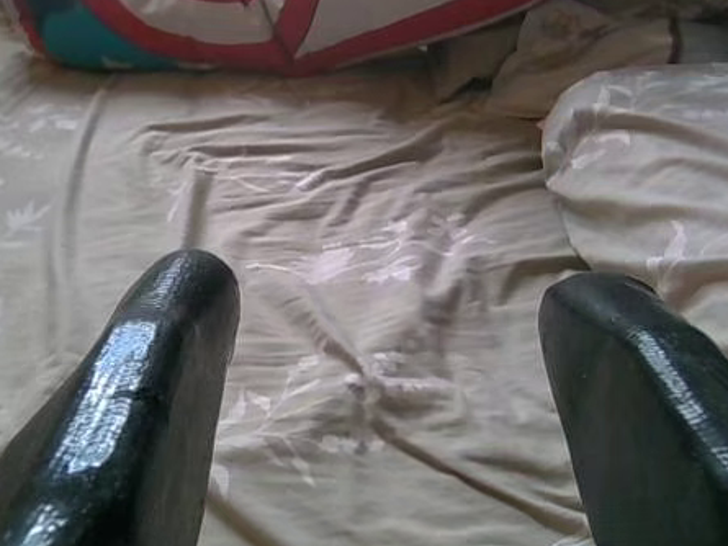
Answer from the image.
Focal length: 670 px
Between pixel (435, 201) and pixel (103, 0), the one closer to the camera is pixel (435, 201).
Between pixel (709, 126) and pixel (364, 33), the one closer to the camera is pixel (709, 126).
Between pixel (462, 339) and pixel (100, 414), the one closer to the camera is pixel (100, 414).
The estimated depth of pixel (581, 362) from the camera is 3.6 inches.
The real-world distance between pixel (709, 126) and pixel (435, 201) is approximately 9.3 inches.
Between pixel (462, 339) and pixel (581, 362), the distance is 15.9 inches.
